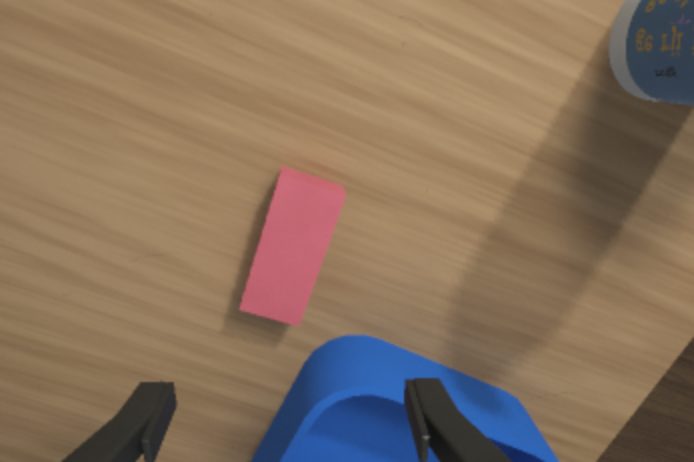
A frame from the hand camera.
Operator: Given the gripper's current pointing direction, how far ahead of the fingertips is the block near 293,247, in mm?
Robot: 121 mm
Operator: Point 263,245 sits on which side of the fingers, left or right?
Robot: Left
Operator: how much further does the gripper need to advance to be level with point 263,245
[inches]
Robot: 4.8 in
